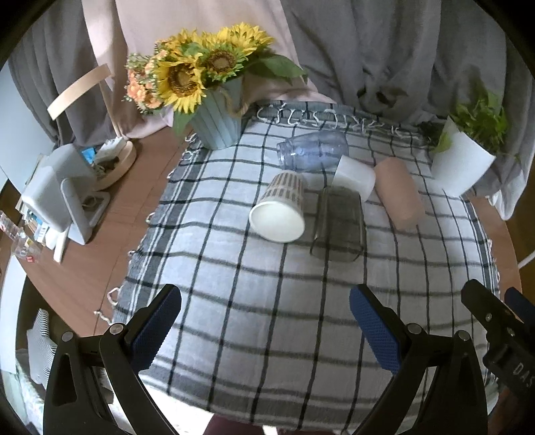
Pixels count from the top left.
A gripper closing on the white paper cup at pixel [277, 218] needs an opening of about 6.5 cm.
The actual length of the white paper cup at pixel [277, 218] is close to 10.2 cm.
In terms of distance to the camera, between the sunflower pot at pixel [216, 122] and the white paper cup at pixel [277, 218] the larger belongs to the sunflower pot.
